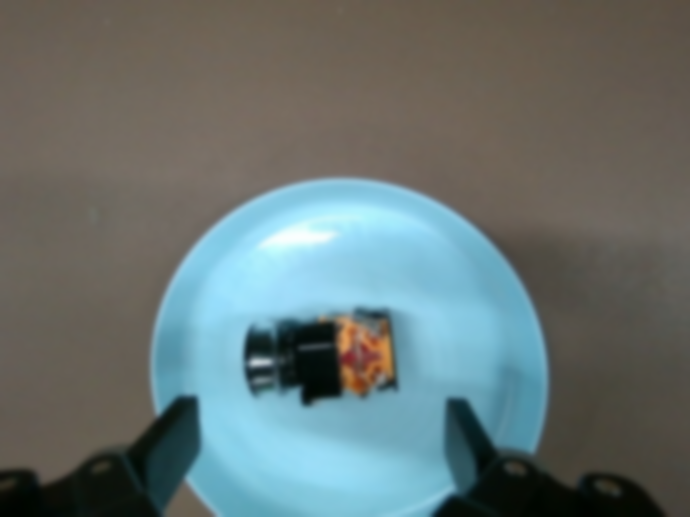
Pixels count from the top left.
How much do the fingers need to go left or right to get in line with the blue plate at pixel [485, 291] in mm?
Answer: Right 74 millimeters
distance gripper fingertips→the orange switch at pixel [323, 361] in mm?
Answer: ~27 millimeters
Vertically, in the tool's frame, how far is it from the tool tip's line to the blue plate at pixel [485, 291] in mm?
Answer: Up 46 millimeters
